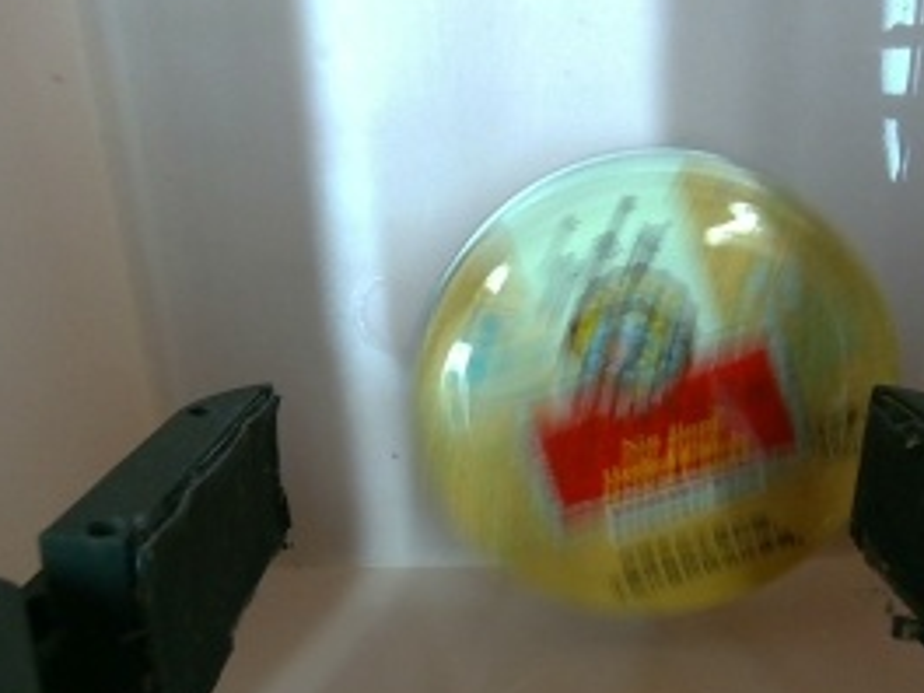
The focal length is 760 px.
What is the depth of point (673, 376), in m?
0.109
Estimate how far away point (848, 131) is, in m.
0.120
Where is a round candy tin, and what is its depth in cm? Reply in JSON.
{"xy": [656, 351], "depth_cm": 10.8}
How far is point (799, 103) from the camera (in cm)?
11.9
